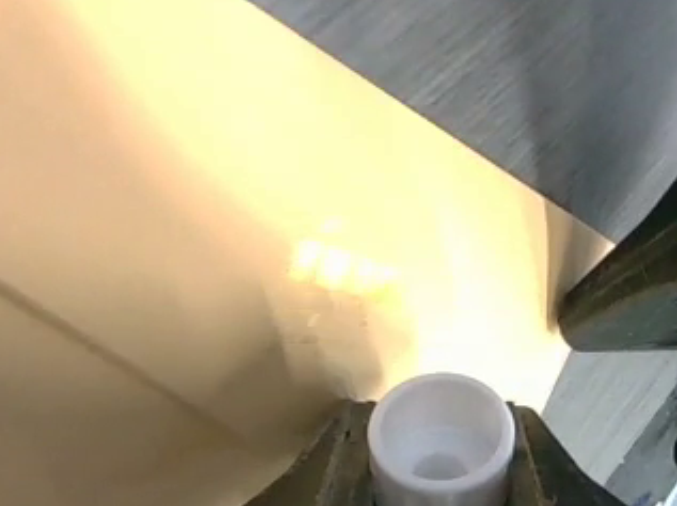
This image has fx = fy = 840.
> Which one's nearer, the point at x=590, y=88 or the point at x=248, y=402?
The point at x=248, y=402 is in front.
> From the camera's point of view, is the point at x=667, y=357 or the point at x=534, y=346 farther away?
Probably the point at x=667, y=357.
> Need depth of the point at x=389, y=477 from the camera.
That's 10.4 cm.
> Would you say the point at x=165, y=159 or the point at x=413, y=351 is farther from the camera?
The point at x=413, y=351 is the more distant one.
> Can you estimate how far the point at x=667, y=357 is from the point at x=413, y=351?
Close to 18.7 cm.
> Distance of the point at x=389, y=477 relative to the point at x=590, y=88?
My estimate is 10.4 cm.
> Determine the distance from the point at x=534, y=346 to the point at x=165, y=159.
Somewhere around 12.9 cm.
